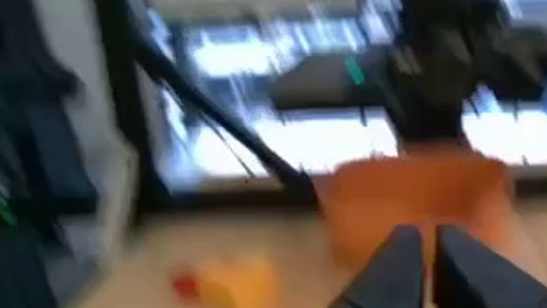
(1) Please report the distance between the lens and pixel 46,233. (Unit: mm) Just the number.
Solution: 819
(2) Checking: how far is pixel 146,136 from my camera right now (mm)? Just the number.
Solution: 745
(3) How far does the camera sit from pixel 454,53 (mm)? Just the number.
Solution: 483
(4) How much further away from here is pixel 335,132 than pixel 69,173 (mm)? Just the number.
Solution: 219
(5) Along the viewing direction, how far away is pixel 222,298 (mm)? Just the number.
Solution: 551
(6) Compute the depth of pixel 320,117 in camera coordinates. (Unit: mm) Just the number.
Solution: 1123
(7) How far is pixel 46,233 away from pixel 335,132 (mm)? Just the number.
Solution: 534
(8) How far apart are pixel 320,117 and pixel 454,53 in real space, point to point (mm)? Just the number.
Solution: 643
